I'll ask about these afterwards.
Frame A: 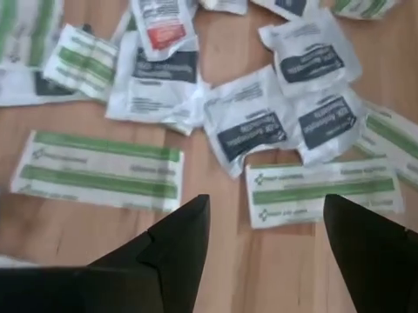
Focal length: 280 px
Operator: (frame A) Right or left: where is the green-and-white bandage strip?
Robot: Left
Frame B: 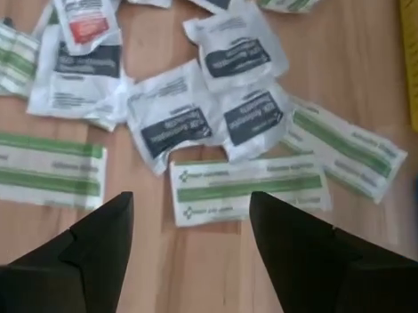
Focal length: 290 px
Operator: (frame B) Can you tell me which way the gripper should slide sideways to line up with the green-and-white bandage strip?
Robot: Left
